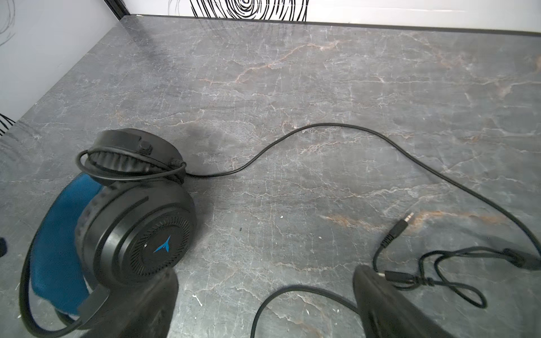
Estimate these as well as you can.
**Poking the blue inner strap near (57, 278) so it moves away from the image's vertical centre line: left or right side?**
right

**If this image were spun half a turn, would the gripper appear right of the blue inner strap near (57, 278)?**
no

